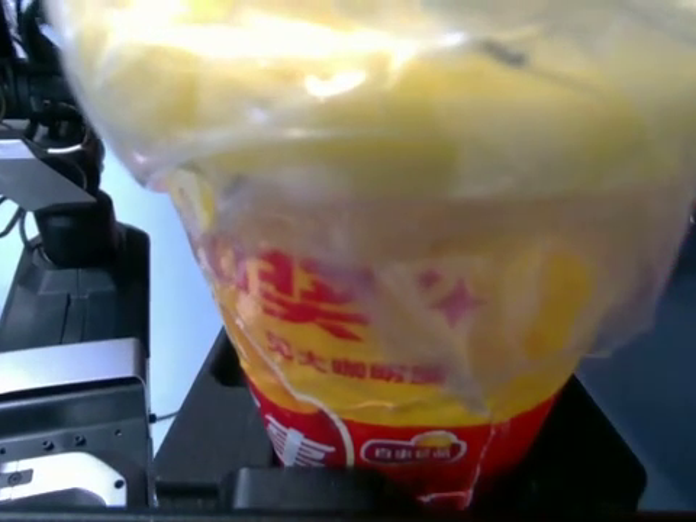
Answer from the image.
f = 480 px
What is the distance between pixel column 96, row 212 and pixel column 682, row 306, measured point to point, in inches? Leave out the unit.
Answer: 20.3
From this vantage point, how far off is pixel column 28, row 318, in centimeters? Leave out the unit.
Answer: 44.0
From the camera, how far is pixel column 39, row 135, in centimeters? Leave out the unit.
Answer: 40.8
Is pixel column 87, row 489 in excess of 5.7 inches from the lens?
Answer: Yep.
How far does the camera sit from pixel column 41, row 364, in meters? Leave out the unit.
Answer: 0.404
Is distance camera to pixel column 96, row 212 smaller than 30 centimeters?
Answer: Nope.
